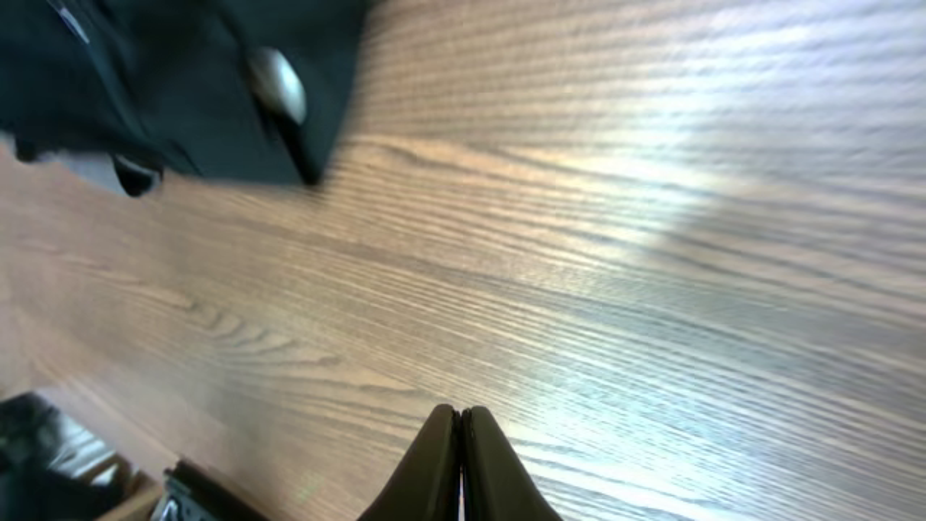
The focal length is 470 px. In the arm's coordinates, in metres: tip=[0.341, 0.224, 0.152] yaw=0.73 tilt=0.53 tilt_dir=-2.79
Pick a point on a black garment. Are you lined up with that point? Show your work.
Black garment: at (123, 81)
Spot straight below the gripper: (616, 259)
Error right in the picture ≈ -0.363 m
Error up in the picture ≈ 0.102 m
Picture right, in the arm's axes = (cos(yaw), sin(yaw)) = (cos(0.73), sin(0.73)) = (0.745, 0.667)
Picture up, in the arm's axes = (-sin(yaw), cos(yaw)) = (-0.667, 0.745)
Move = error right · picture right + error up · picture up = -0.363 · (0.745, 0.667) + 0.102 · (-0.667, 0.745) = (-0.338, -0.166) m
New position = tip + move = (0.341, 0.224) + (-0.338, -0.166) = (0.003, 0.058) m
Length of the move = √((-0.338)² + (-0.166)²) = 0.377 m
Lined up (within 0.02 m)? 0.377 ≥ 0.02, so no
